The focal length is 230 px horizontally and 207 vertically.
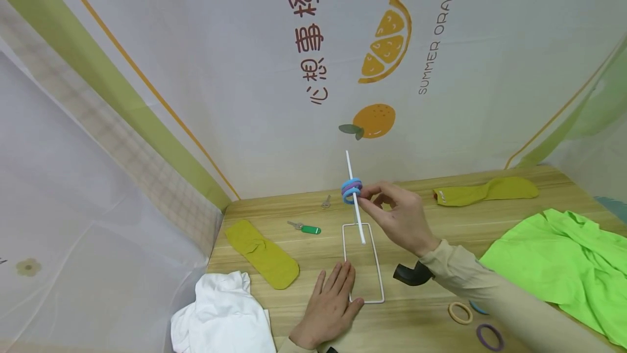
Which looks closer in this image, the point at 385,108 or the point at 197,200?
the point at 385,108

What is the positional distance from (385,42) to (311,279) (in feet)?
1.80

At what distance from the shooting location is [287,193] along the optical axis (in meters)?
0.75

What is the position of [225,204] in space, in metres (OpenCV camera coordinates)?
(-0.286, 0.097, 0.738)

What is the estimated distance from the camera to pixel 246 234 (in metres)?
0.65

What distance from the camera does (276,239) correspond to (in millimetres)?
630

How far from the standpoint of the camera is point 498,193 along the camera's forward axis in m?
0.61

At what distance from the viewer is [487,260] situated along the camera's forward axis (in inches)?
19.32

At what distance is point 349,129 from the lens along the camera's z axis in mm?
518

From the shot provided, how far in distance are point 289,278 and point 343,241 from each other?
16.6cm

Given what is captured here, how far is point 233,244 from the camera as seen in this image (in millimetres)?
632

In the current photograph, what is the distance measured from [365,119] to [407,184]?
0.31m

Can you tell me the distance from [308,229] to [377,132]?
0.34 meters

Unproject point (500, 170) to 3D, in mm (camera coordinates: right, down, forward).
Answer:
(549, -22, 675)

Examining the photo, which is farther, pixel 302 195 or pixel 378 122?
pixel 302 195

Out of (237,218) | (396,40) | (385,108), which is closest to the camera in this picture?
(396,40)

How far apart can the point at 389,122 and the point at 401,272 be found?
1.138 ft

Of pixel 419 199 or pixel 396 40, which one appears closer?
pixel 419 199

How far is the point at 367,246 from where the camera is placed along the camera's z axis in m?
0.58

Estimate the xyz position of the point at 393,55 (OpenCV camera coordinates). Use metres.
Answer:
(0.138, -0.235, 0.399)

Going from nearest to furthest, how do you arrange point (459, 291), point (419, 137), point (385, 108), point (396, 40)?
point (459, 291), point (396, 40), point (385, 108), point (419, 137)

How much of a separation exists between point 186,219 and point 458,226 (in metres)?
0.68

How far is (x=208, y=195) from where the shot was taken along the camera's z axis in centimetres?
62.5
